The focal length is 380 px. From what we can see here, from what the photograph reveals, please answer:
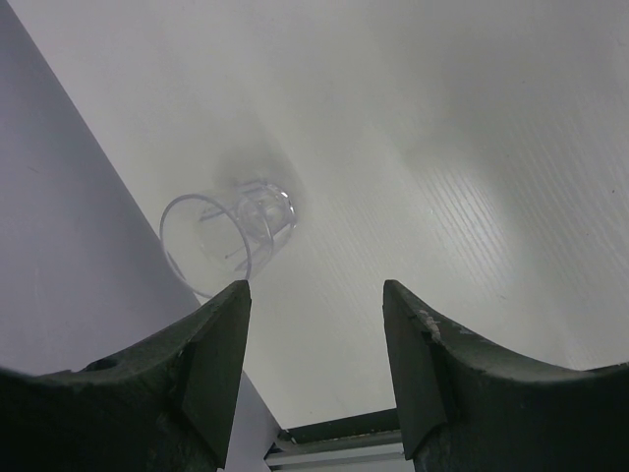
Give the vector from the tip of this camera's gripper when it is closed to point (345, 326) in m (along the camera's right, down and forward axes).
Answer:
(0.026, 0.068, 0.217)

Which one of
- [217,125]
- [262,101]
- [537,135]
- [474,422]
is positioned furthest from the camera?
[217,125]

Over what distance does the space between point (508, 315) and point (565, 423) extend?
0.930 feet

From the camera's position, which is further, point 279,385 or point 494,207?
point 279,385

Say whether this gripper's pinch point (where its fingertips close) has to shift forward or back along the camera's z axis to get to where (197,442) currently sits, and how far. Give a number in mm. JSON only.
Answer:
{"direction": "back", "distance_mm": 66}

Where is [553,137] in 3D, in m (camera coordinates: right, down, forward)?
(0.151, -0.063, 0.246)

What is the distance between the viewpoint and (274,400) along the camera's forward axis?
0.444 meters

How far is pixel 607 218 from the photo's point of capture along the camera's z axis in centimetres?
24.8

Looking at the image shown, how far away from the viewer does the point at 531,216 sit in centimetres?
26.7

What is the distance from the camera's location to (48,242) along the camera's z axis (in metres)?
0.390

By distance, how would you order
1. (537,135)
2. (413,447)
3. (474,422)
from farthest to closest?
1. (537,135)
2. (413,447)
3. (474,422)

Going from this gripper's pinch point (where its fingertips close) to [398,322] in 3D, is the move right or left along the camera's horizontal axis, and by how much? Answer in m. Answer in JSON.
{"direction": "right", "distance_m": 0.026}

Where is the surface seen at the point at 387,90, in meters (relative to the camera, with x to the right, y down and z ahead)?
(0.049, -0.105, 0.278)

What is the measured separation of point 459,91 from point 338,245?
0.154 meters

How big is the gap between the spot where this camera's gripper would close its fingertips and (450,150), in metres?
0.176

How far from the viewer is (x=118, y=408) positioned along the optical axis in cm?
5.1

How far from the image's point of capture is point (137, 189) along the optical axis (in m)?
0.418

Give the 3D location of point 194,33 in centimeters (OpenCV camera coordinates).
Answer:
(-10.8, -17.2, 32.6)

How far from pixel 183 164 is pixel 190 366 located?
334 mm

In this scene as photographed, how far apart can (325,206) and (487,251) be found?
134 mm

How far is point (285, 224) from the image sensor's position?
1.120ft

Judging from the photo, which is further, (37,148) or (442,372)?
(37,148)

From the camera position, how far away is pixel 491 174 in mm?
268

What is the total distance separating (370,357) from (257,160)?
212 mm

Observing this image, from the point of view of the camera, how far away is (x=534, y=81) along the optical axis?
240mm

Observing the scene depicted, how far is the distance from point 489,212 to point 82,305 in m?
0.397
